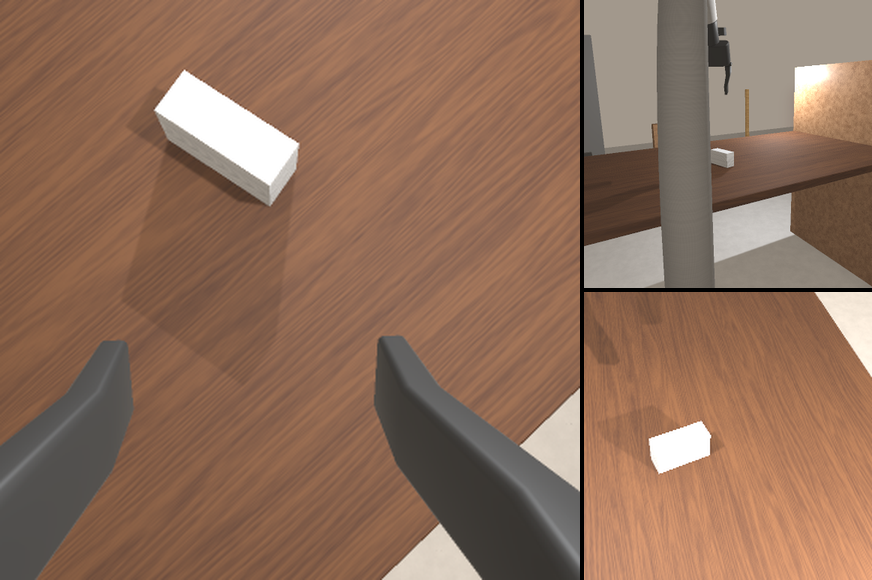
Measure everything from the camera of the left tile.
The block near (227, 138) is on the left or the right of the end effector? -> left
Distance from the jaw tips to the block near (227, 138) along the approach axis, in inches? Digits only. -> 11.3
